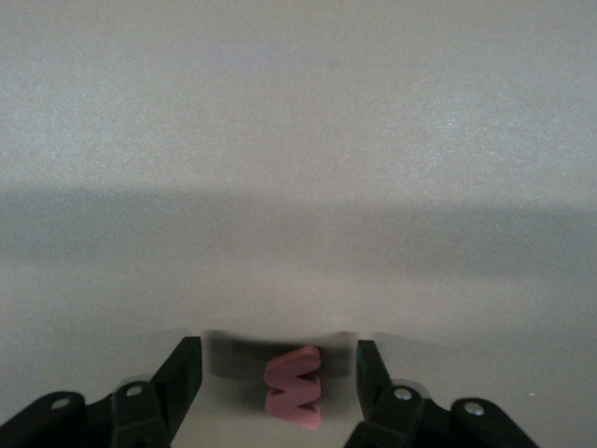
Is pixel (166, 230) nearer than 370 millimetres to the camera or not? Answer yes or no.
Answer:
Yes
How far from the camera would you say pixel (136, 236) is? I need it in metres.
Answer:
0.15 metres.
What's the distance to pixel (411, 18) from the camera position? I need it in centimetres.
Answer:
Looks like 14 centimetres.
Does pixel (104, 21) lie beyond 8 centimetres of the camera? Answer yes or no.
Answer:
Yes
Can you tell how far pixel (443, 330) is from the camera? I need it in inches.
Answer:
Close to 6 inches.
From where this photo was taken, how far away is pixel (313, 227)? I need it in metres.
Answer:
Roughly 0.15 metres.
